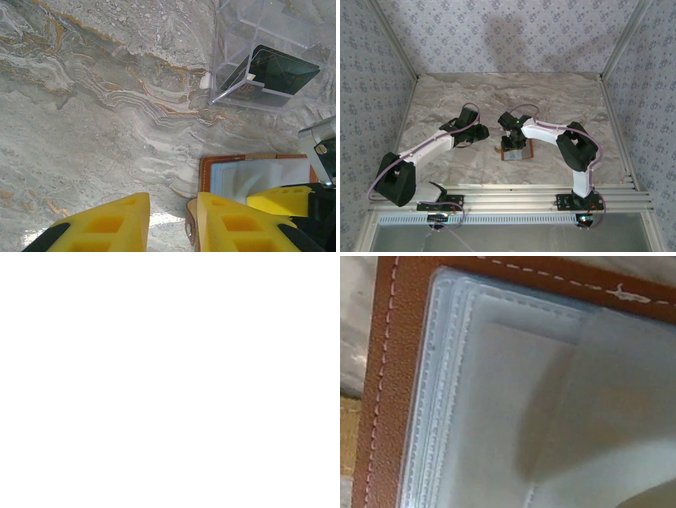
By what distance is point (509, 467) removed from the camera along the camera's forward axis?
0.099 m

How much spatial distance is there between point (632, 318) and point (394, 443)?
5.7 centimetres

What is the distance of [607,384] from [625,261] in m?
0.022

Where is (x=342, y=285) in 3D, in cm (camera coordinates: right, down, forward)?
(-3.4, -2.0, 10.0)

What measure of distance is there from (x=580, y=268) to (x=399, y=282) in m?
0.035

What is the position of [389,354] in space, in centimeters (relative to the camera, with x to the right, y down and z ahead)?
(-2.4, -0.6, 10.1)

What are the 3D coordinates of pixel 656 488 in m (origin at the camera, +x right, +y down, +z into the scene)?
(0.028, 0.020, 0.092)

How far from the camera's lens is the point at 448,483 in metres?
0.104

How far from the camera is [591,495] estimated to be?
96 millimetres

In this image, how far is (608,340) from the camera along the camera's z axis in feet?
0.281

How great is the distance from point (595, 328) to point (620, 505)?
0.035 m

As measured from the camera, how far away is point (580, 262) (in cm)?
8.7

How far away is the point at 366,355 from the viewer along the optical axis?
10.5 centimetres

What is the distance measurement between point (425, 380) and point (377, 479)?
2.9 centimetres

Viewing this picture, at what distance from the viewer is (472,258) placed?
0.295 feet

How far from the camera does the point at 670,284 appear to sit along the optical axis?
85mm

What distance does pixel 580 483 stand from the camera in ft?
0.314
